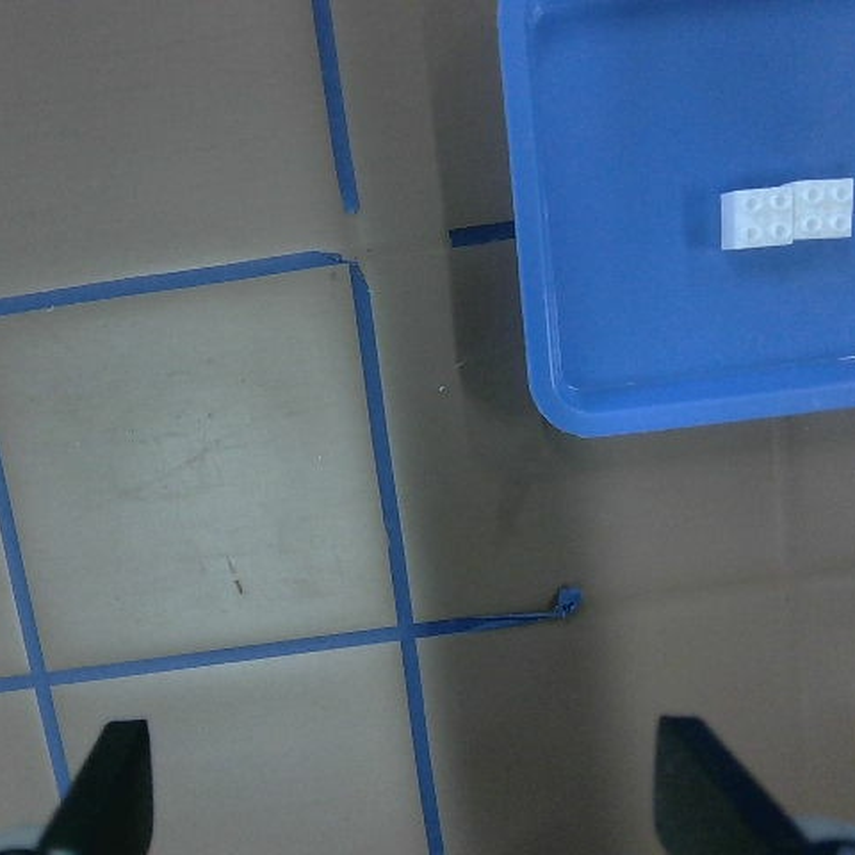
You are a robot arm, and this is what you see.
Query: Along the gripper's pointing direction, would the blue tray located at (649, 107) lie beyond a 750 mm advance?
Result: no
Query: to point at the blue tray how must the gripper move in left right and up down
I need it in mm. Number only. Use signs: + is left and down.
Result: [-162, -208]
